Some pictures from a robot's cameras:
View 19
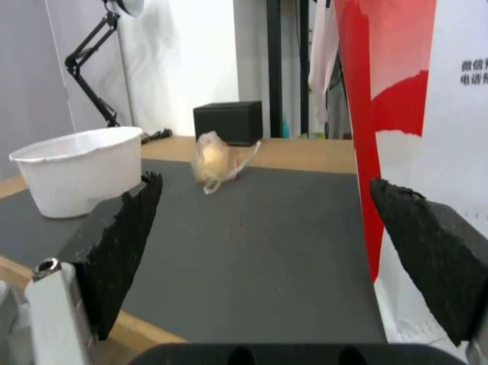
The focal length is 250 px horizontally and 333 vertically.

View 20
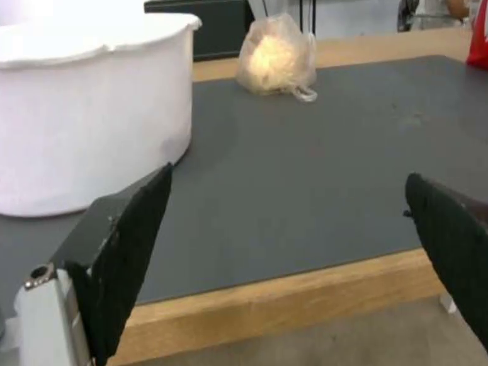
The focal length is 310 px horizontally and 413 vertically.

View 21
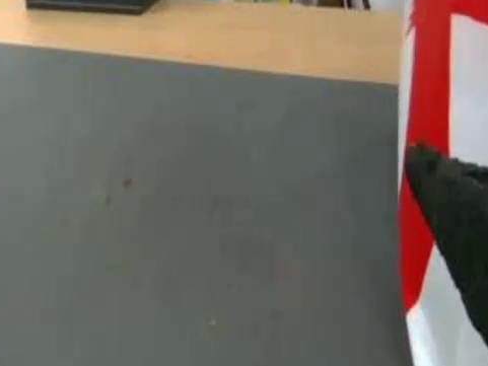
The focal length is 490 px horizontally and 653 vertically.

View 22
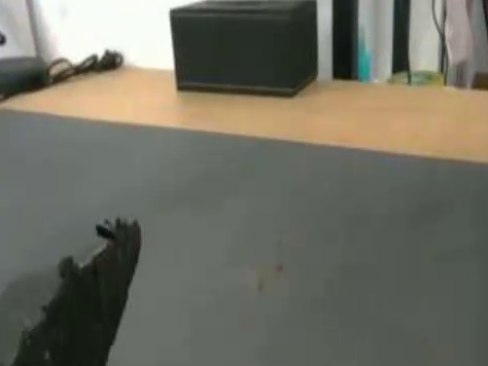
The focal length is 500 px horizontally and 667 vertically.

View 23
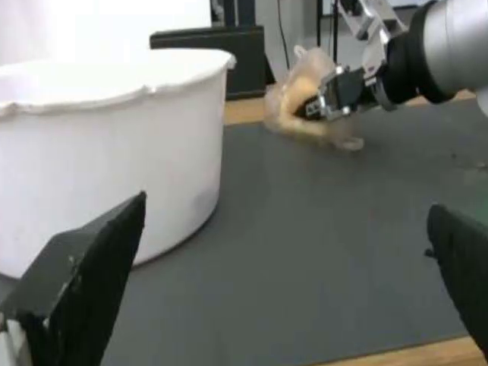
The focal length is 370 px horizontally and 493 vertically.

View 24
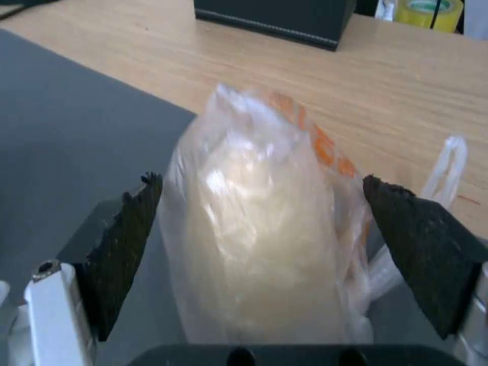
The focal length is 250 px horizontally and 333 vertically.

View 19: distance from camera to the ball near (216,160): 52.1 centimetres
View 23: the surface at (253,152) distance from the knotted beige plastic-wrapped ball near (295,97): 7.6 centimetres
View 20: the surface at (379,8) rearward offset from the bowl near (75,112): 277.4 centimetres
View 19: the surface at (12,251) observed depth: 38.2 centimetres
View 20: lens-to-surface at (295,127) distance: 34.6 centimetres
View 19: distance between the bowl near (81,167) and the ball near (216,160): 24.2 centimetres
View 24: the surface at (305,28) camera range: 29.9 centimetres
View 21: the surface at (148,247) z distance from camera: 32.4 centimetres
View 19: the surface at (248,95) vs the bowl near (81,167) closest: The bowl near (81,167)
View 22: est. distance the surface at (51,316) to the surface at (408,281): 30.1 centimetres
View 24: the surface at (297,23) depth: 30.0 centimetres
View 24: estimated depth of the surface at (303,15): 29.3 centimetres
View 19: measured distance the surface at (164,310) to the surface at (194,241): 11.1 centimetres
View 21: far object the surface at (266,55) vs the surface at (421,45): The surface at (266,55)
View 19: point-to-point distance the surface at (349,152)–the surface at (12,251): 71.0 centimetres
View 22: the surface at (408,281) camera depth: 35.2 centimetres
